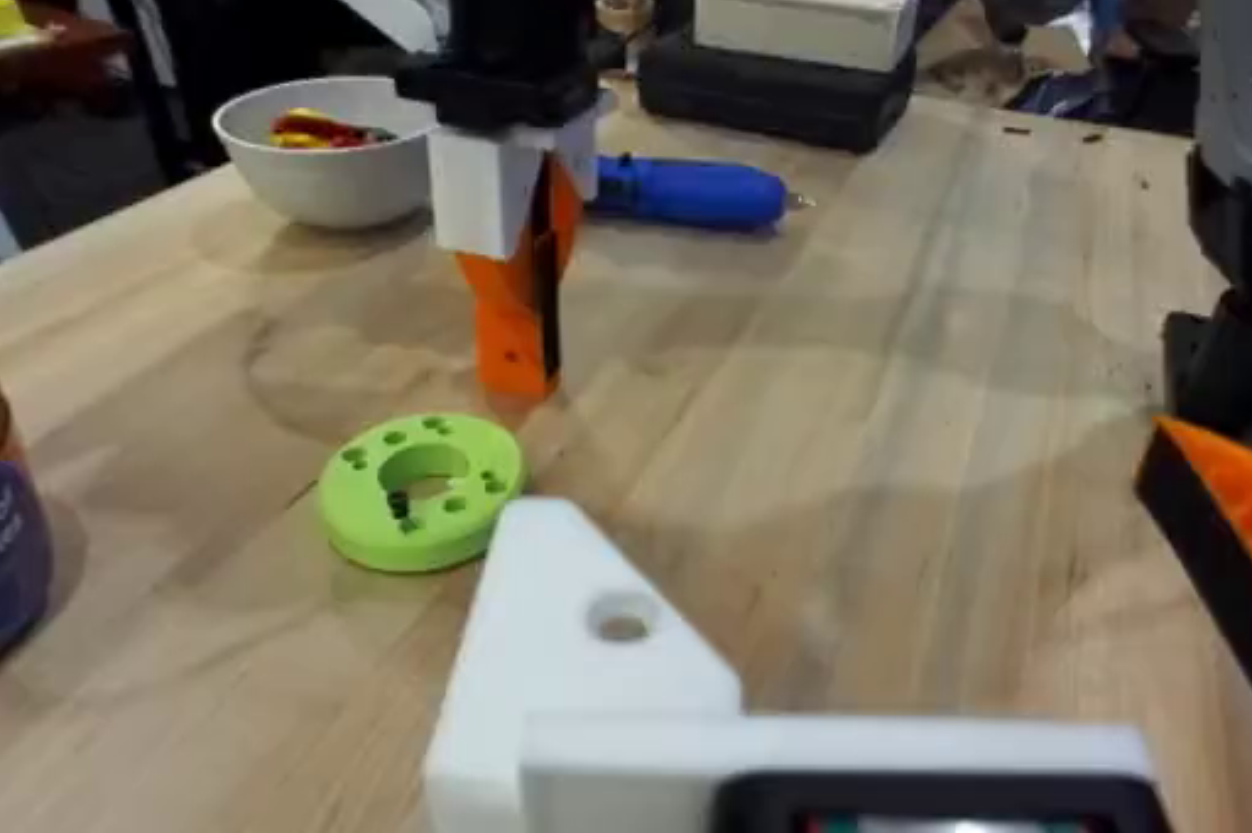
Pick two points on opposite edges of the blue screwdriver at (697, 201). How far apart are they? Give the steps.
True size ≈ 4.4 cm
Endpoints: (696, 225), (701, 161)
Apparent size = √((701 − 696)² + (225 − 161)²) = 64 px
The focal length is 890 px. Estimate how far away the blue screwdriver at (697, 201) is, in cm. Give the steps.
Distance = focal length × true size ÷ apparent size = 890 × 4.4 ÷ 64 = 61.2 cm
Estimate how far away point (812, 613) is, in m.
0.365
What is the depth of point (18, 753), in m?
0.299
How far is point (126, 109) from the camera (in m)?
3.291
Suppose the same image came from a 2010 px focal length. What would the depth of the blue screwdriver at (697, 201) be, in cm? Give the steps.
Distance = focal length × true size ÷ apparent size = 2010 × 4.4 ÷ 64 = 138.2 cm
